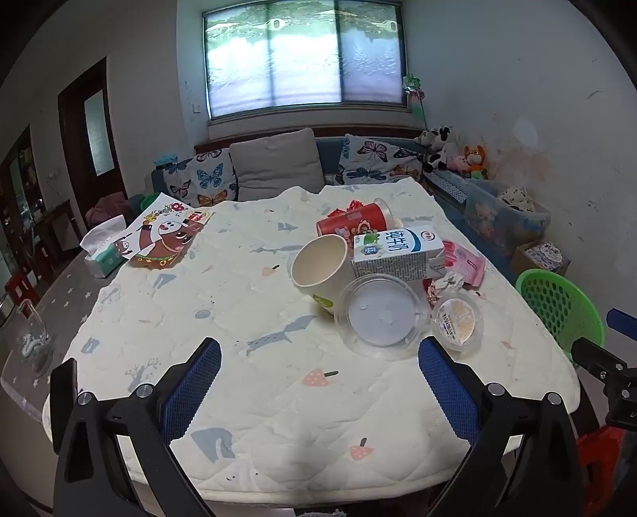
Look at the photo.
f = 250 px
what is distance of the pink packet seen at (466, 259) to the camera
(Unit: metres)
about 0.334 metres

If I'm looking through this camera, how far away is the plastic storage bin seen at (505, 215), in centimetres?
about 81.2 centimetres

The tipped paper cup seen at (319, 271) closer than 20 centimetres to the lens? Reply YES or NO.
NO

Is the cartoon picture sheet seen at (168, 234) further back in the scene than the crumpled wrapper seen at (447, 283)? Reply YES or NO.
YES

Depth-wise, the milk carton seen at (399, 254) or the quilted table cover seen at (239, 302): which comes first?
the milk carton

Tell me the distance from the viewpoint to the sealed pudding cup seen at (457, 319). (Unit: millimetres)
about 250 millimetres

